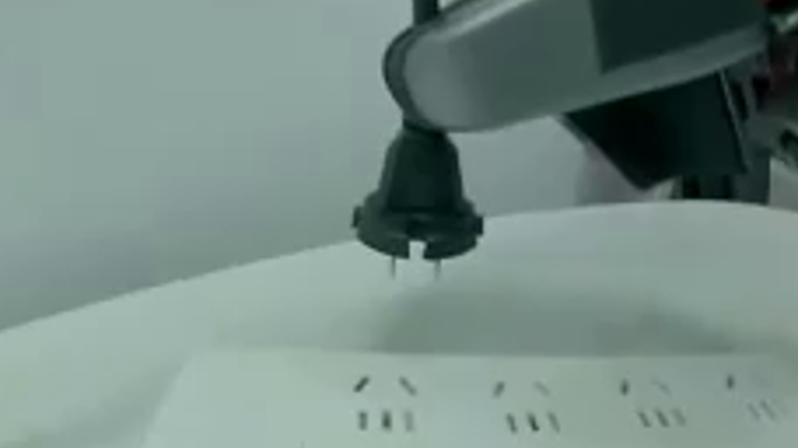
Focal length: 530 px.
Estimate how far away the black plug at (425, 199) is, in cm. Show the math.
Actual size ≈ 3.0 cm
Edge pixels: (380, 177), (480, 227)
Size in pixels = √((480 - 380)² + (227 - 177)²) = 112 px
Distance from the camera = focal length · actual size / size in pixels = 530 · 3.0 / 112 = 14.2 cm
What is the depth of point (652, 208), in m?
0.402
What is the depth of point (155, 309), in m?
0.244
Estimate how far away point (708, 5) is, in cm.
9.3
